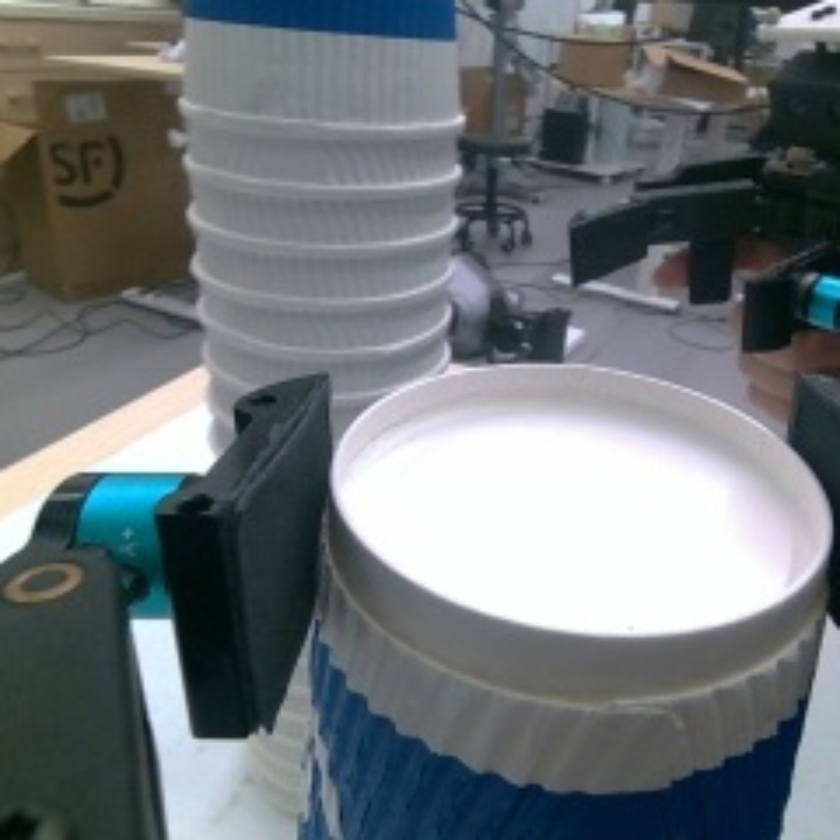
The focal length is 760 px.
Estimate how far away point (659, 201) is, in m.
0.296
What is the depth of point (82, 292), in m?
2.476
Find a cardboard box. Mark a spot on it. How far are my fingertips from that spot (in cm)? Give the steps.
Where the fingertips would meet: at (558, 469), depth ≈ 11.4 cm
Cardboard box: at (82, 166), depth ≈ 233.7 cm
Ahead = object depth - fingertip depth = 233.7 - 11.4 = 222.3 cm
Right of the fingertips ≈ -128.5 cm
Down from the fingertips ≈ -79.1 cm
Total distance = sqrt(ahead^2 + right^2 + down^2) = sqrt(222.3^2 + (-128.5)^2 + (-79.1)^2) = 268.7 cm
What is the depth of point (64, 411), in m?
1.846
